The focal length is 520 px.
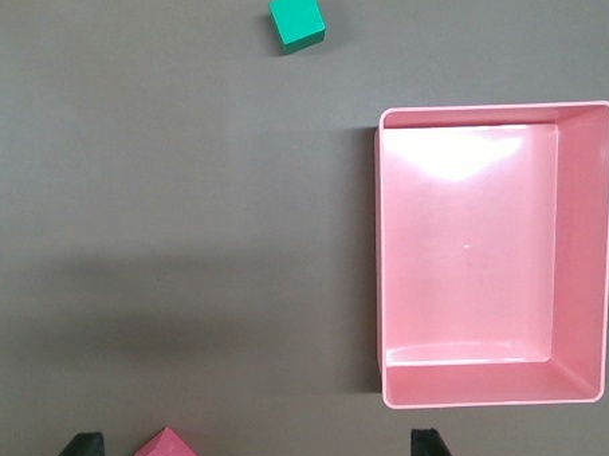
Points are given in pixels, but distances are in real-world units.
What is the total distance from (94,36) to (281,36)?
23.3cm

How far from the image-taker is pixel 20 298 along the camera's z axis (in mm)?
656

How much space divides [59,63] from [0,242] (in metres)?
0.236

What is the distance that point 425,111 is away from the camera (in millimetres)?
544

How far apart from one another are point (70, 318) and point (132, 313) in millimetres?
82

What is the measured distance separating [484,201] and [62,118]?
0.529 meters

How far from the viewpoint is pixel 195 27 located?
62.4 cm

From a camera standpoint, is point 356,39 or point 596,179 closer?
point 596,179

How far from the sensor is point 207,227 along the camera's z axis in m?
0.647

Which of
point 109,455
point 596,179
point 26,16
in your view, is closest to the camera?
point 596,179

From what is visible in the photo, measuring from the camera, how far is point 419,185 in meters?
0.640

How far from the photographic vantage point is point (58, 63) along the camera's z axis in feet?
2.062

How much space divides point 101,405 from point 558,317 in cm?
59.8

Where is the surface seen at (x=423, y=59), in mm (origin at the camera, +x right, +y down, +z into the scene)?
(141, -200, 627)

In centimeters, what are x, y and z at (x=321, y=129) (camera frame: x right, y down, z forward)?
(2.0, -11.9, 63.5)

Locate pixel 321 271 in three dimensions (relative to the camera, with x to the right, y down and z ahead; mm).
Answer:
(21, 55, 652)

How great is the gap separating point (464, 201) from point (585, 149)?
5.56 inches

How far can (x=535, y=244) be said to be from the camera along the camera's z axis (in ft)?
2.120

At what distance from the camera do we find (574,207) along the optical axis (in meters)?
0.610

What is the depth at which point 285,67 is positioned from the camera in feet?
2.062

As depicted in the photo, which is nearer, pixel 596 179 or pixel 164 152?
pixel 596 179

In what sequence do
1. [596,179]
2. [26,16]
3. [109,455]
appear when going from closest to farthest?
[596,179] → [26,16] → [109,455]
